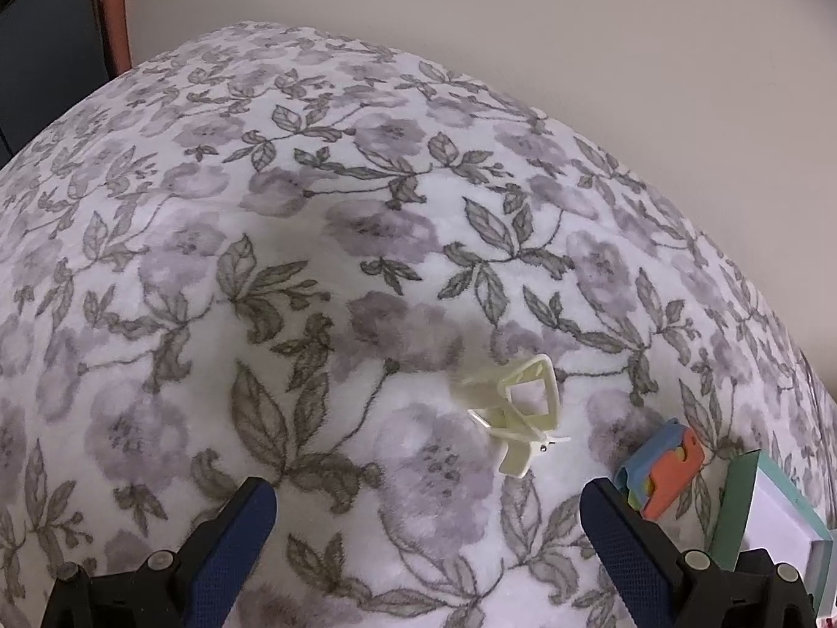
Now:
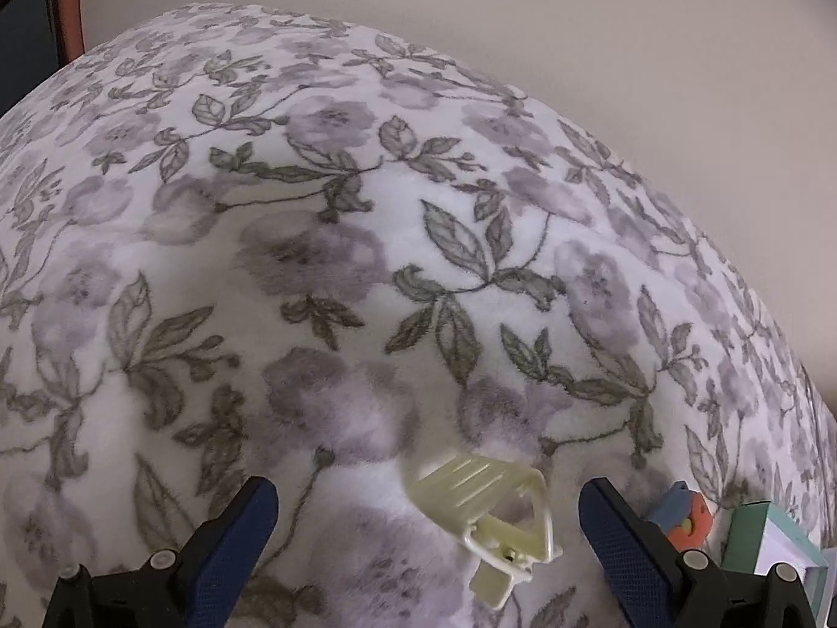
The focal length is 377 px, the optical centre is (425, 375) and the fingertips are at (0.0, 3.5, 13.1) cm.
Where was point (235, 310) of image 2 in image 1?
[325, 264]
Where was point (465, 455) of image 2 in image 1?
[496, 372]
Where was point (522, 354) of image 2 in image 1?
[539, 308]
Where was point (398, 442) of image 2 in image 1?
[446, 359]
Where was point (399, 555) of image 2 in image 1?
[444, 443]
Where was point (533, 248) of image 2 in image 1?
[549, 234]
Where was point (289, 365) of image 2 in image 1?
[367, 302]
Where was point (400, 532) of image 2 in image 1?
[446, 425]
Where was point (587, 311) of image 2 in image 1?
[592, 282]
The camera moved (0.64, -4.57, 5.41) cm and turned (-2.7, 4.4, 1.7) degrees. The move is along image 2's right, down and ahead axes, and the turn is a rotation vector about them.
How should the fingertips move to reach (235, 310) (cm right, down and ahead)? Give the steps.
Same point in image 1: (325, 264)
Lens distortion: large, but it has little effect on this depth
With the camera's turn undone = (325, 264) rotated by (2.7, -4.4, -1.7) degrees = (288, 245)
Disparity in y = 245 - 310 = -65 px
Pixels from centre = 245 - 375 = -130 px
Depth = (focal length · move down - pixels from centre · move ahead) / disparity = (377 · (-4.57) - (-130) · 5.41) / (-65) = (-1722.89 - (-703.3)) / (-65) = -1019.59 / (-65) = 15.7 cm
Right of the camera ≈ -8.8 cm
Down from the camera ≈ -3.0 cm
From the fingertips = (right, down, depth) - fingertips = (-8.8, -3.0, 15.7) - (0.0, 3.5, 13.1) = (-8.8, -6.5, 2.6) cm
Between the fingers? no
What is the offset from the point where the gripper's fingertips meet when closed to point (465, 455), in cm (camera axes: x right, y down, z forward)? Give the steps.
Same point in image 1: (496, 372)
Lens distortion: small
With the camera's turn undone = (496, 372) rotated by (2.7, -4.4, -1.7) degrees = (466, 353)
Disparity in y = 353 - 455 = -102 px
Pixels from centre = 353 - 375 = -22 px
Depth = (focal length · move down - pixels from centre · move ahead) / disparity = (377 · (-4.57) - (-22) · 5.41) / (-102) = (-1722.89 - (-119.02)) / (-102) = -1603.87 / (-102) = 15.7 cm
Right of the camera = (x - centre x) · depth / focal length = (465 - 425) · 15.7 / 377 = 1.7 cm
Down from the camera = (y - centre y) · depth / focal length = (455 - 375) · 15.7 / 377 = 3.3 cm
From the fingertips = (right, down, depth) - fingertips = (1.7, 3.3, 15.7) - (0.0, 3.5, 13.1) = (1.7, -0.2, 2.6) cm
Between the fingers? no
